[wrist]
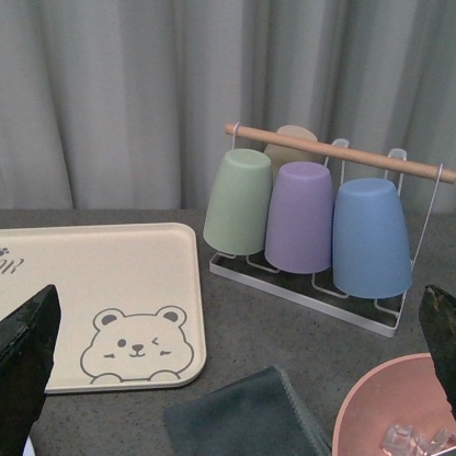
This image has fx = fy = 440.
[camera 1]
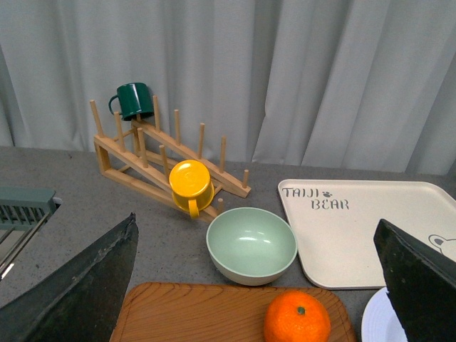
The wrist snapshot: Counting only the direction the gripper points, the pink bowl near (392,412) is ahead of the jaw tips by 5.2 in.
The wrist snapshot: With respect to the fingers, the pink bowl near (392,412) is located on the right.
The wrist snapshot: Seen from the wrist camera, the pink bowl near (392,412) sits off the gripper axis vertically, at 9.6 in down.
